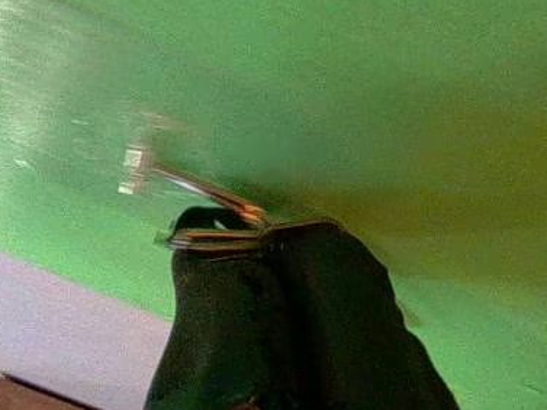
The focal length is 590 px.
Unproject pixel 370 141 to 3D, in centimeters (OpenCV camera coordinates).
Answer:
(1.3, -0.8, 7.8)

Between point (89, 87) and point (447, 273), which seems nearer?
point (89, 87)

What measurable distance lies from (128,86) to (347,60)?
0.099ft

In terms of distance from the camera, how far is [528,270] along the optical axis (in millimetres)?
96

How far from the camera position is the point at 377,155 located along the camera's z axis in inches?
3.16

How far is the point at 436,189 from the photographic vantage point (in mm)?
83

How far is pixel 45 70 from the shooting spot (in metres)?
0.078

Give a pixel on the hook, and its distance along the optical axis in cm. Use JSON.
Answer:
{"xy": [151, 165], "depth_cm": 9.3}

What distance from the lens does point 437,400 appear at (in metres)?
0.066

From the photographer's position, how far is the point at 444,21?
6.2 cm

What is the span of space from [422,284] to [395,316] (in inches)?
1.51

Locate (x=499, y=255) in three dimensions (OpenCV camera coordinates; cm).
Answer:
(3.5, 0.8, 9.4)

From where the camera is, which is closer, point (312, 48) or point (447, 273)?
point (312, 48)

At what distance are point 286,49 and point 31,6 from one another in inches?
1.24

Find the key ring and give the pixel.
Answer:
(212,239)

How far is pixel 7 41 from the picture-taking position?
0.246 feet

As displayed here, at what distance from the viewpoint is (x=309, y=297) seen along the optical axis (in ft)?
0.235

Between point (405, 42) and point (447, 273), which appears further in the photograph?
point (447, 273)

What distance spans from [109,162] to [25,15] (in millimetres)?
30
